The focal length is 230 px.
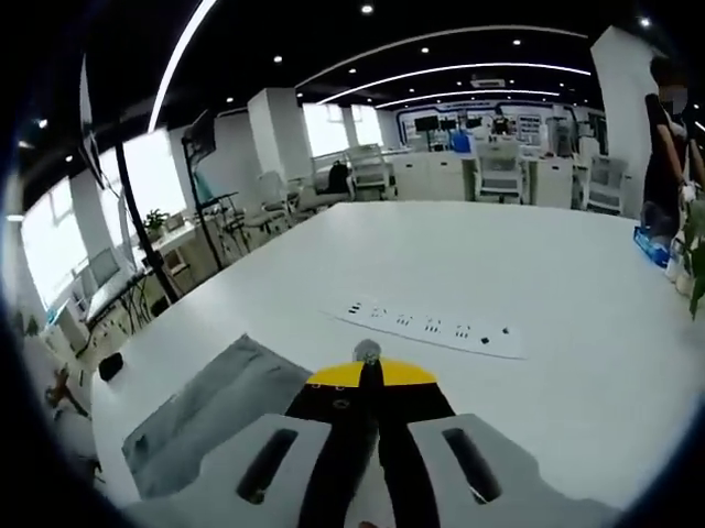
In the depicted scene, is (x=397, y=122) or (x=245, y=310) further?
(x=397, y=122)

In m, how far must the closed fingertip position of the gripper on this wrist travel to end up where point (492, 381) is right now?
0.166

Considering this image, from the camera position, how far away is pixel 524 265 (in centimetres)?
36.1

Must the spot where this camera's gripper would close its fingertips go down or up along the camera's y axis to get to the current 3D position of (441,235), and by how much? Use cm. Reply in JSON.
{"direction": "up", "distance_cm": 10.7}

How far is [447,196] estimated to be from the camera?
7.753ft

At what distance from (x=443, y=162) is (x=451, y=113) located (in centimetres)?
465.0

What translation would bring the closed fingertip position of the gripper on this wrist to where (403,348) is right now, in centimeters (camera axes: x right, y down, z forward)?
(3.7, 5.9, 14.8)

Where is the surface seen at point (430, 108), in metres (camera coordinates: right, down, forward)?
(1.926, -4.411, 5.696)

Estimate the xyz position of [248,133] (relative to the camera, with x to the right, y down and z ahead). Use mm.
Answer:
(-2529, -2689, 4094)

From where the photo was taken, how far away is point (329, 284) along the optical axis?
44.5 centimetres

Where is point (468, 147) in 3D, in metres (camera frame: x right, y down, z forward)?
(1.374, -1.451, 2.635)

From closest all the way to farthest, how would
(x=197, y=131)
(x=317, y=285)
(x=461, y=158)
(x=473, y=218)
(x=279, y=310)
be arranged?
(x=279, y=310) → (x=317, y=285) → (x=473, y=218) → (x=197, y=131) → (x=461, y=158)

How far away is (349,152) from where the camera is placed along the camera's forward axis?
2666 mm

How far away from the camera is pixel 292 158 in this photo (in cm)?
397.1

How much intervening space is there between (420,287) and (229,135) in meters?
5.182

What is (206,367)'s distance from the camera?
0.905 feet

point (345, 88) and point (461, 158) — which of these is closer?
point (461, 158)

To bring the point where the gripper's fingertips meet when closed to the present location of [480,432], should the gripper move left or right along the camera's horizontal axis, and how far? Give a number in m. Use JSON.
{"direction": "right", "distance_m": 0.021}

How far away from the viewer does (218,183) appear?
12.478ft

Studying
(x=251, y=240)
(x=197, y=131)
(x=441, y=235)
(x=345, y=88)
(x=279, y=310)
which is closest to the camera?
(x=279, y=310)

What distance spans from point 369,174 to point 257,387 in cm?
270.8

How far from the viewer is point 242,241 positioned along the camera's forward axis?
9.181 feet

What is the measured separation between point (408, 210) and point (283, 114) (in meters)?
4.201

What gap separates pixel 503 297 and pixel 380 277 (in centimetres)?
22.3

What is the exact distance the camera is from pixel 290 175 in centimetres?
398.0

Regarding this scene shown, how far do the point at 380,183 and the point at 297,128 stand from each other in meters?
2.595

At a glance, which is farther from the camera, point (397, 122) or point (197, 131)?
point (397, 122)
